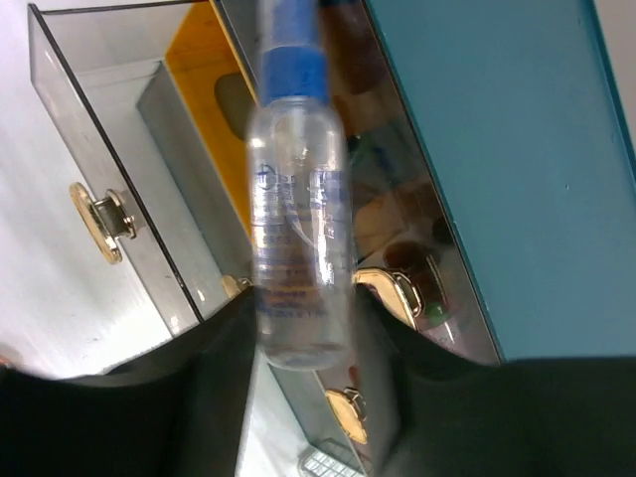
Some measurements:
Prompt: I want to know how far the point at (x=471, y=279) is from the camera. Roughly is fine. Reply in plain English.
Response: Along the camera's viewing axis, the point at (x=471, y=279) is 15 centimeters out.

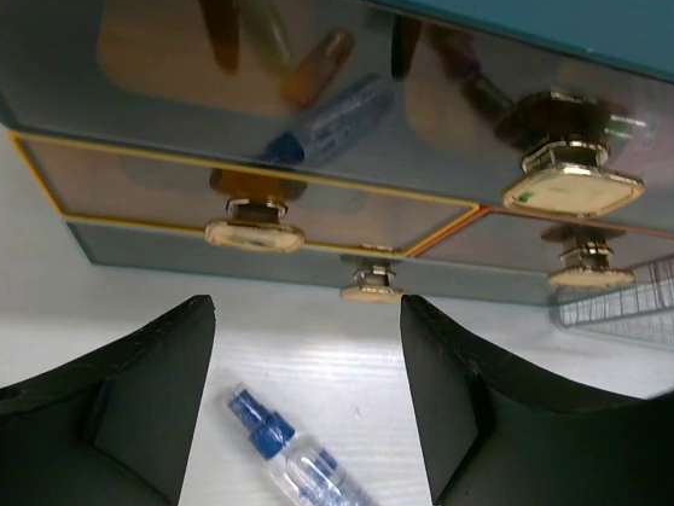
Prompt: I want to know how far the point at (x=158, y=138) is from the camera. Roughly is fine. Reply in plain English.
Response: Along the camera's viewing axis, the point at (x=158, y=138) is 14 centimeters out.

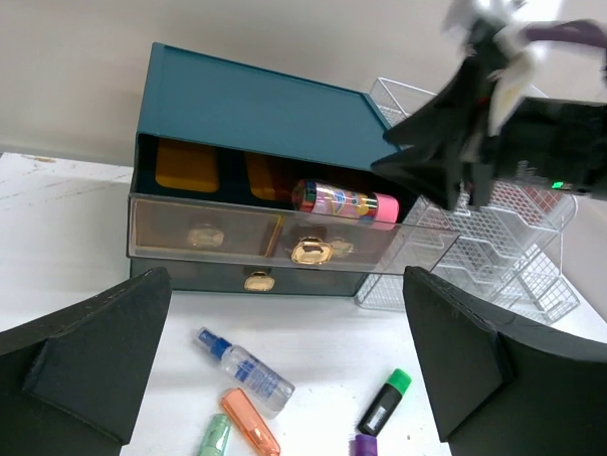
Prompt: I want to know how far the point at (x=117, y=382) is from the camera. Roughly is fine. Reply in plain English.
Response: Along the camera's viewing axis, the point at (x=117, y=382) is 11 centimeters out.

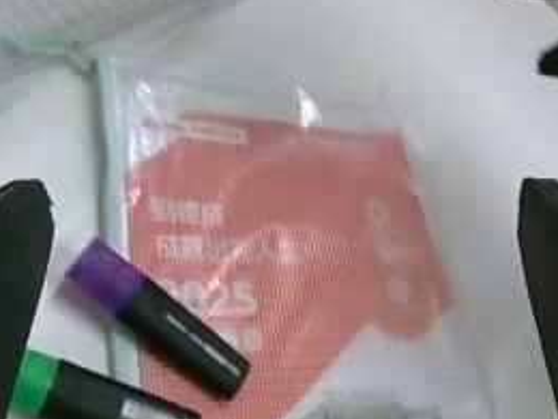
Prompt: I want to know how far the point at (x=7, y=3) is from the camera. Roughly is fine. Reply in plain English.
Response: Along the camera's viewing axis, the point at (x=7, y=3) is 49 centimeters out.

